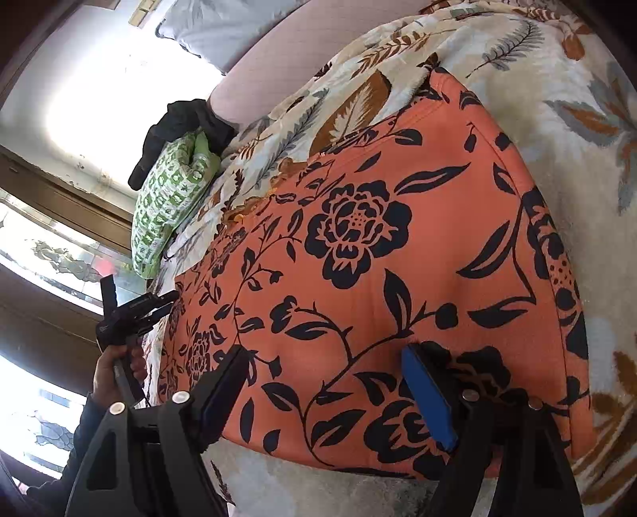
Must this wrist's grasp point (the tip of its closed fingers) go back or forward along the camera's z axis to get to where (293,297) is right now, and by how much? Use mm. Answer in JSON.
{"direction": "forward", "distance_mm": 37}

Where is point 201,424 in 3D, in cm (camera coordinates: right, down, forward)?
(-4.0, 4.8, 6.4)

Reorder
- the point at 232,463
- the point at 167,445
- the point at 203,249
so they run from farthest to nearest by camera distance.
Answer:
the point at 203,249 → the point at 232,463 → the point at 167,445

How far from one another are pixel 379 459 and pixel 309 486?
7.5 centimetres

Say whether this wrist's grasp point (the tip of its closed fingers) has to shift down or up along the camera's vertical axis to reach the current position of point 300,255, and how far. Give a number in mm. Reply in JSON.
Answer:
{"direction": "up", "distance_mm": 55}

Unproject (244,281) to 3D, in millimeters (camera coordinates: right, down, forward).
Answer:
(-72, 1, 218)

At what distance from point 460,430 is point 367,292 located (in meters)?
0.085

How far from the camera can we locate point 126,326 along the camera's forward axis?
0.996 ft

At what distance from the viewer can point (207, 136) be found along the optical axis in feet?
1.829

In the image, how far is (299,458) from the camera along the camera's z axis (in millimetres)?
112

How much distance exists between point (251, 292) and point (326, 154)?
0.511 ft

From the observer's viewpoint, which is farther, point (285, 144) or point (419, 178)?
point (285, 144)

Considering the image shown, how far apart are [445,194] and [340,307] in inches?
3.37

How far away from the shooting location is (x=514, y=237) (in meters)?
0.080

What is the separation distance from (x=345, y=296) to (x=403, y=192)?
7.2 centimetres

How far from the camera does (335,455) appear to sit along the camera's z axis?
10.1 centimetres

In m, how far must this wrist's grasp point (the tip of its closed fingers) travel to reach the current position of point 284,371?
0.035

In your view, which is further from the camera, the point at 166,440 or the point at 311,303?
the point at 311,303

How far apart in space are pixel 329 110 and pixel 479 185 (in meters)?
0.308

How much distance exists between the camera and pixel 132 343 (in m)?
0.305

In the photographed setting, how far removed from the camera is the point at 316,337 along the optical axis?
0.138 meters

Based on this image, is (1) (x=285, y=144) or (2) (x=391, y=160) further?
(1) (x=285, y=144)

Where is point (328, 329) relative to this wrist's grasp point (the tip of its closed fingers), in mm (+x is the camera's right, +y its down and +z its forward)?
(2, -9, 6)

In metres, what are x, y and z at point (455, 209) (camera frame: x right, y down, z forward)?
(0.067, -0.036, 0.108)

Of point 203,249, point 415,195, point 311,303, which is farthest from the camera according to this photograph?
point 203,249

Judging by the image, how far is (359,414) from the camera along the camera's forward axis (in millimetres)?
106

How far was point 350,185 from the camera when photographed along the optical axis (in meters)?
0.170
